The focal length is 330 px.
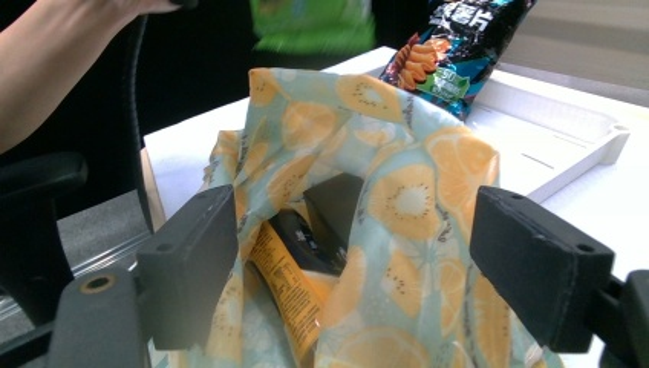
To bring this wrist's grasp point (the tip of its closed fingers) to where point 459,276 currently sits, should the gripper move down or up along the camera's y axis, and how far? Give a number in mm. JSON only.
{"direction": "down", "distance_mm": 34}

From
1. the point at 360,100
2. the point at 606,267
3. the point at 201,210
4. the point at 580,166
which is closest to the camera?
the point at 606,267

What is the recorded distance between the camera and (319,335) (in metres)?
0.17

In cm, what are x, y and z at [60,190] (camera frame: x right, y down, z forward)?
(-31.0, 0.9, 38.9)

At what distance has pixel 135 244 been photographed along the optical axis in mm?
1352

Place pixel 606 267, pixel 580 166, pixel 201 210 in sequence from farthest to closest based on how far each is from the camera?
pixel 580 166 > pixel 201 210 > pixel 606 267

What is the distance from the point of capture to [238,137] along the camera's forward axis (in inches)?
9.25

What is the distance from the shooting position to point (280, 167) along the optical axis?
9.48 inches

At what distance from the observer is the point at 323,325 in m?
0.17

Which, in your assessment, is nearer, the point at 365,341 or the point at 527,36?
the point at 365,341

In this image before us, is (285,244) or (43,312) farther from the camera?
(43,312)

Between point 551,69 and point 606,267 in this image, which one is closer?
point 606,267

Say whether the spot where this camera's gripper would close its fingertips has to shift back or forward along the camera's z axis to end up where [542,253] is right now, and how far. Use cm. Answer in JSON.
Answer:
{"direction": "back", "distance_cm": 4.1}

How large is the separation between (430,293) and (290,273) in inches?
3.75

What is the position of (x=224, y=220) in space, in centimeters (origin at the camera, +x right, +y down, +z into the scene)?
(-2.7, 1.0, 8.9)

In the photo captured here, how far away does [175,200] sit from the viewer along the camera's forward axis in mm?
401

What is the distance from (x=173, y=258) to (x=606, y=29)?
5.525 ft

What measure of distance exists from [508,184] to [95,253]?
154.3cm

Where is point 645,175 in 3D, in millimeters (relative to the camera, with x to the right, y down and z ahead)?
(298, -7, 307)

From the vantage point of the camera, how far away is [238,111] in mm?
570

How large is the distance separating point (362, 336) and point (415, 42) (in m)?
0.39

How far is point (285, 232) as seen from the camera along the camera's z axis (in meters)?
0.24

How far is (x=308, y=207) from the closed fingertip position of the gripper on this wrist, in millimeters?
168

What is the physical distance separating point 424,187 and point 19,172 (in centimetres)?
45.8

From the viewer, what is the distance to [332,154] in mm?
244

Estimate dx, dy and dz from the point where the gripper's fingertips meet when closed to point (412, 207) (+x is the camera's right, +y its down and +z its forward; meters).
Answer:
(0.037, 0.006, 0.060)
